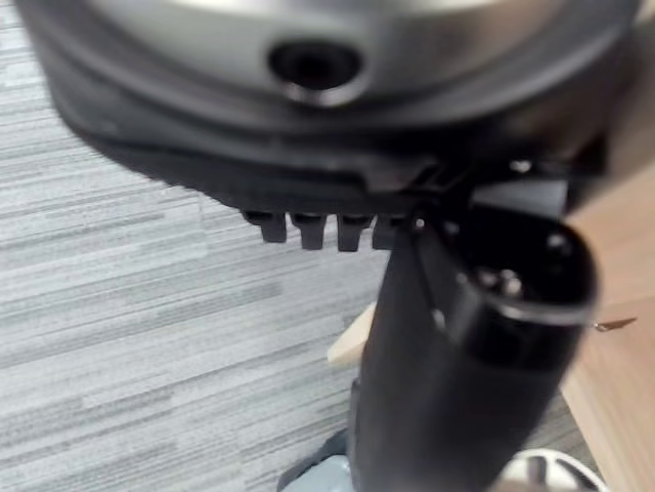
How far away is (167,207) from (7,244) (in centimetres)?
29.1

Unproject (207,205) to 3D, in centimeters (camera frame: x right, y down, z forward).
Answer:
(-28.1, -12.6, 63.8)

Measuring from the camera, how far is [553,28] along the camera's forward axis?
0.04m

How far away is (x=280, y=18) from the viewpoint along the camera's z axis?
0.132 ft

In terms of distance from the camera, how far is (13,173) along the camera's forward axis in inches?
24.14

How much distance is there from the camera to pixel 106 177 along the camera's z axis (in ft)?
2.08

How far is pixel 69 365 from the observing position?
505mm

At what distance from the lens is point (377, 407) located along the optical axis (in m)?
0.07

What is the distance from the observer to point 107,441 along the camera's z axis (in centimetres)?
47.5

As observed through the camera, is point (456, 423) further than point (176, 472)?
No

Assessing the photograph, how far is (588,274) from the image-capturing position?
0.04m

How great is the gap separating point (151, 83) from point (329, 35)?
0.081 ft

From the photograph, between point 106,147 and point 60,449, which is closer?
point 106,147

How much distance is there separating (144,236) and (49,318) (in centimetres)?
20.6

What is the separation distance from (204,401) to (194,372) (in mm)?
51

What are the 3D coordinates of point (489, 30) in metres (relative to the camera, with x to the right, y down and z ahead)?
(0.020, -0.031, 0.040)

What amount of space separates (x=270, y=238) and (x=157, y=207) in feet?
2.01

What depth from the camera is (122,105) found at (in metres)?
0.04

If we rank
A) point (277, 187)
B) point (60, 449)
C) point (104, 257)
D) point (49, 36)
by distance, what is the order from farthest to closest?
point (104, 257)
point (60, 449)
point (277, 187)
point (49, 36)

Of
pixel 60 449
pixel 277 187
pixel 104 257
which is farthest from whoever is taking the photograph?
pixel 104 257

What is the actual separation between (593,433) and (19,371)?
99.8 centimetres

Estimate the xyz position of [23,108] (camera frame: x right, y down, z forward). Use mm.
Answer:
(-729, -362, 672)

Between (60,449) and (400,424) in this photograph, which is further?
(60,449)
